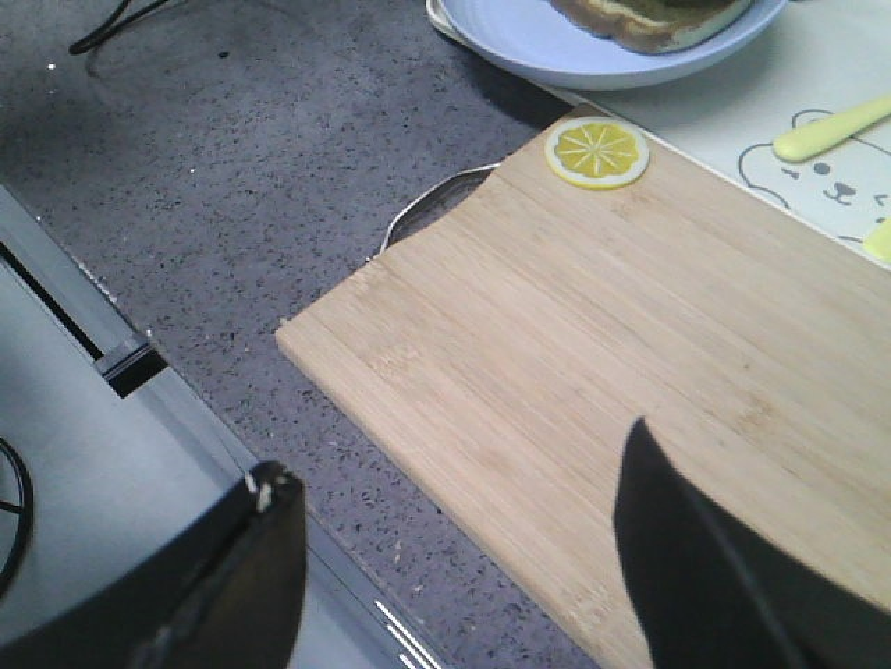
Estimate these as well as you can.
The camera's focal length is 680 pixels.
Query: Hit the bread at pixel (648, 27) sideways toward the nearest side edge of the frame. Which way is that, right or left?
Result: right
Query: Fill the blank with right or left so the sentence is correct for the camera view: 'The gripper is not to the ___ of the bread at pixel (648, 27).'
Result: right
